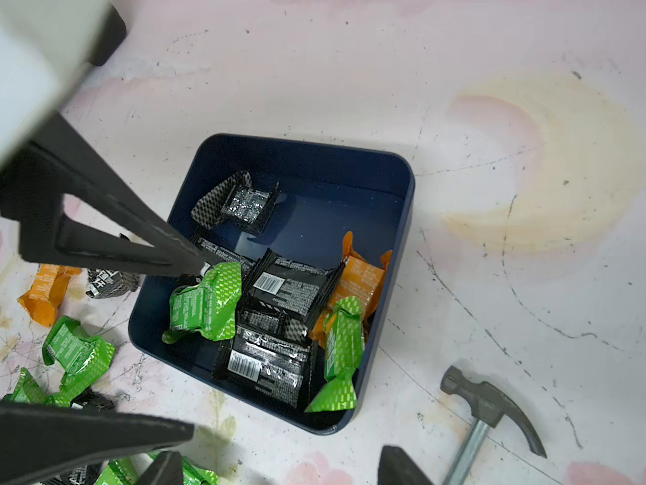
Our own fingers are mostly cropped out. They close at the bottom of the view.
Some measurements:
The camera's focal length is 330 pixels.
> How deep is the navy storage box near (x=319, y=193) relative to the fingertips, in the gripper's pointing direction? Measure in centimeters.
24.7 cm
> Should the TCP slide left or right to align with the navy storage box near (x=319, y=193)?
Right
